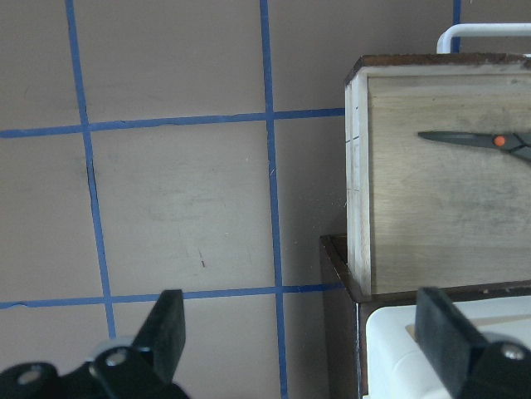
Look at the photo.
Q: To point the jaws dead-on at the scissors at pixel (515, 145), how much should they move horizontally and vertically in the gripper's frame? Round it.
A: 23 cm to the right and 4 cm up
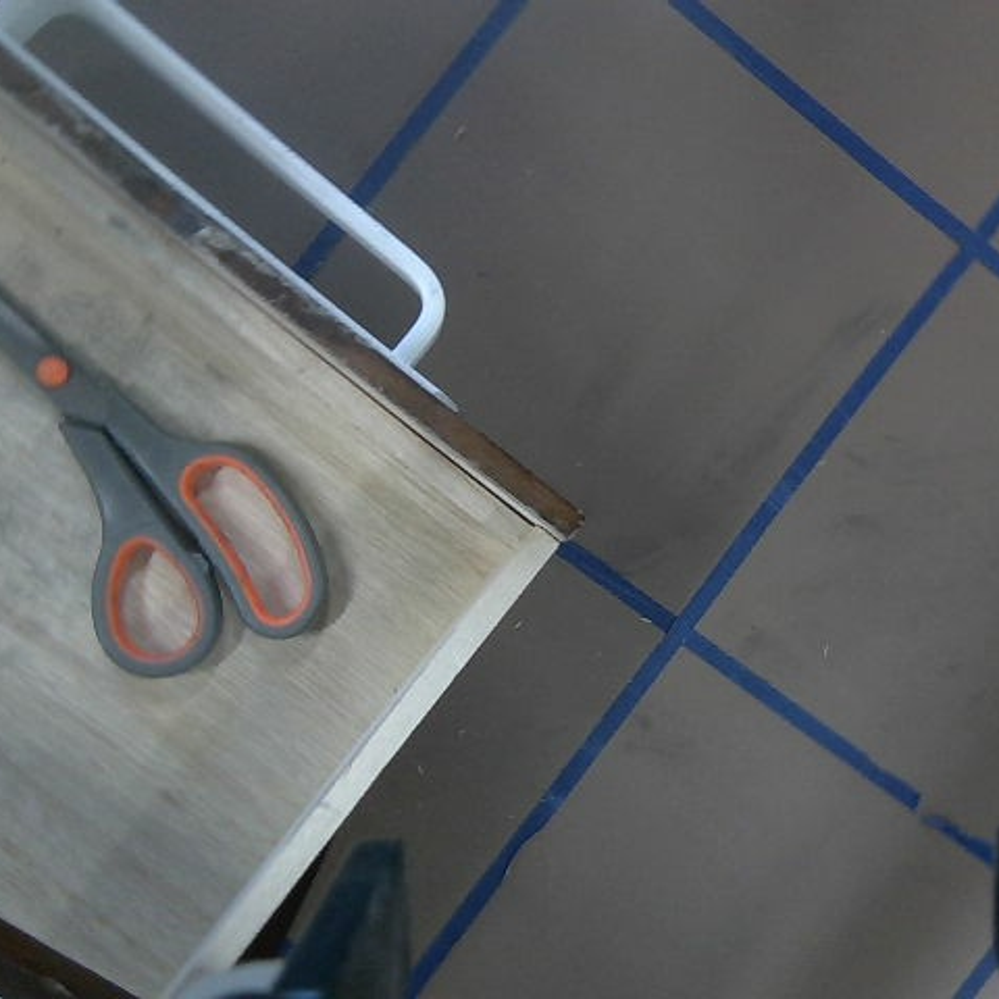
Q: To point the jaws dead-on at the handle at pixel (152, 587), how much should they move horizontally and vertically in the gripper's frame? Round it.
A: 18 cm to the left and 1 cm up
